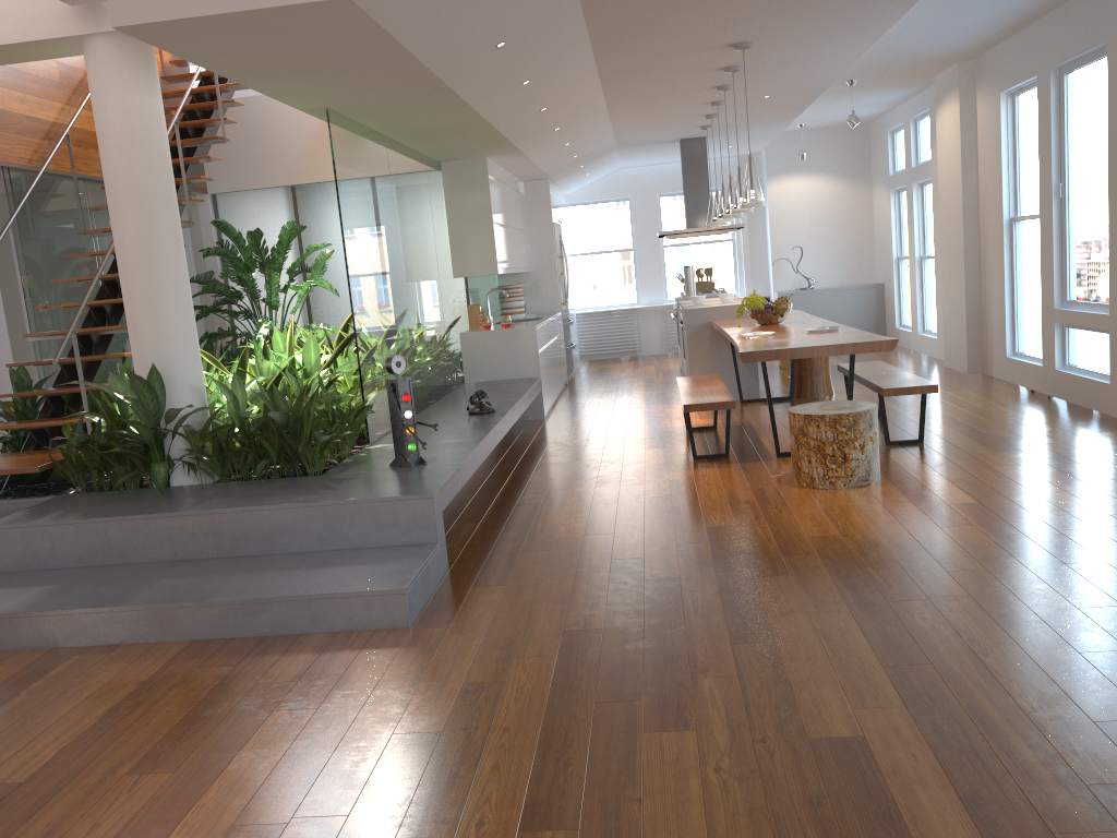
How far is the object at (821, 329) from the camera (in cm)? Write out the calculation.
Edge pixels: (806, 331), (839, 328)
True span ≈ 21.9 cm
Span in the image = √((839 − 806)² + (331 − 328)²) = 33 px
Focal length ≈ 970 px
Depth = focal length × true span / span in the image = 970 × 21.9 / 33 = 643.7 cm
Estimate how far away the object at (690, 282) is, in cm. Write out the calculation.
Edge pixels: (688, 265), (691, 298)
True span ≈ 35.6 cm
Span in the image = √((691 − 688)² + (298 − 265)²) = 33 px
Depth = focal length × true span / span in the image = 970 × 35.6 / 33 = 1046.4 cm
